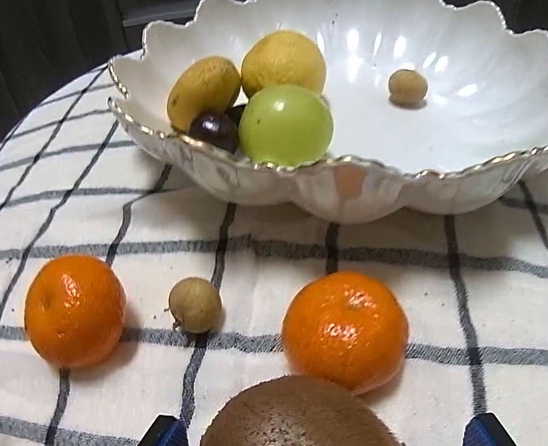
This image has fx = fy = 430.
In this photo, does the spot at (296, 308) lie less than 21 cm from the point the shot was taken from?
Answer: yes
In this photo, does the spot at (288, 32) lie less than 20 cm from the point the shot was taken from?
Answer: no
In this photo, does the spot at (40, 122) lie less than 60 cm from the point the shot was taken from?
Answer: yes
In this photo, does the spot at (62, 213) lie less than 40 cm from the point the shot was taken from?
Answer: yes
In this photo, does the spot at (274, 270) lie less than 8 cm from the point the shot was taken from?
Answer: no
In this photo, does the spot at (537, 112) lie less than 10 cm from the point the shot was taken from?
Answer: no
